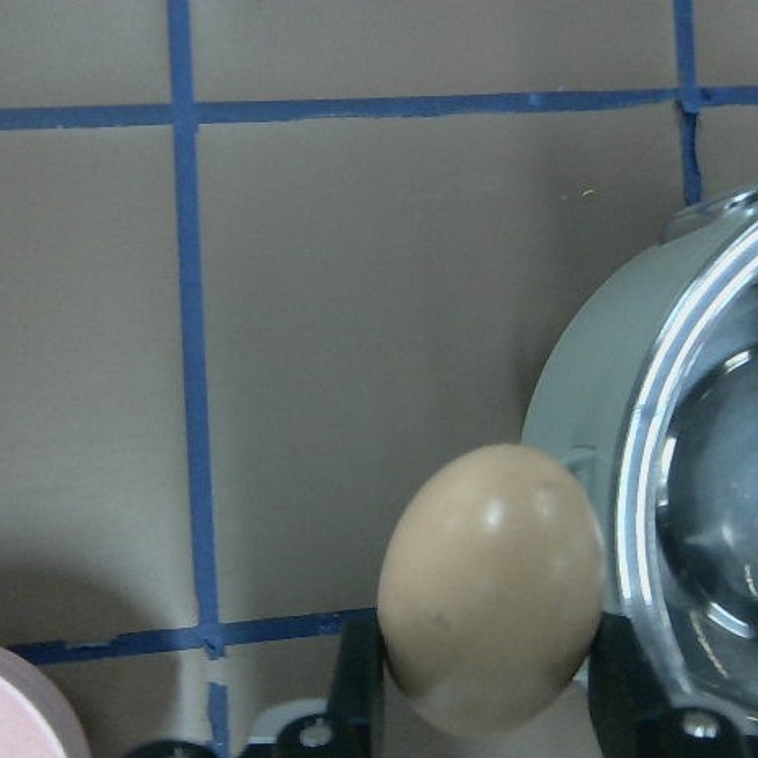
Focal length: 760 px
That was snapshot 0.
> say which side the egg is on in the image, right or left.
right
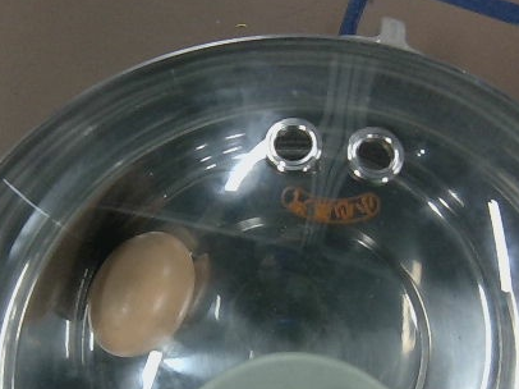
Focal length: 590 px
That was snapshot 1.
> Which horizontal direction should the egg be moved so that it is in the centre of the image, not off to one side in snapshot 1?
right
